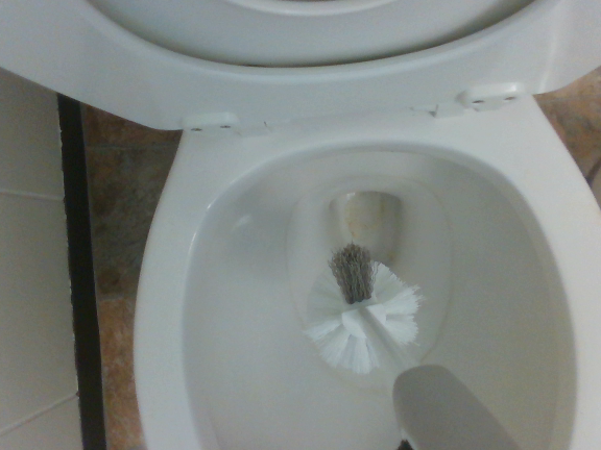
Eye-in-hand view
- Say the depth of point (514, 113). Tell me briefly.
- Measured from the camera, point (514, 113) is 0.448 m away.
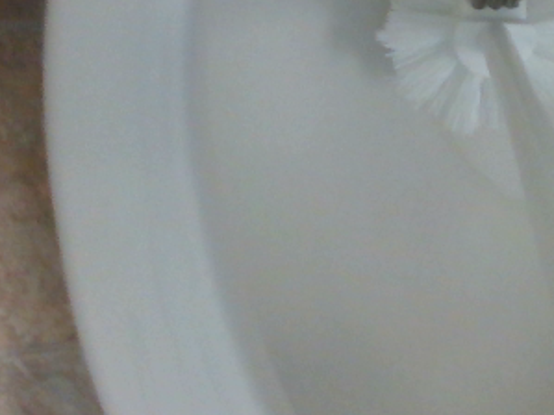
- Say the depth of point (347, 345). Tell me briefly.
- Measured from the camera, point (347, 345) is 0.397 m away.
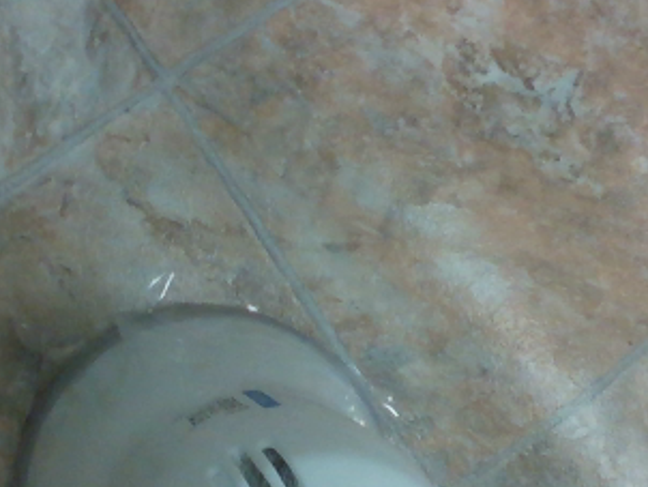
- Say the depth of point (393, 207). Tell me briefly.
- Measured from the camera, point (393, 207) is 0.507 m away.
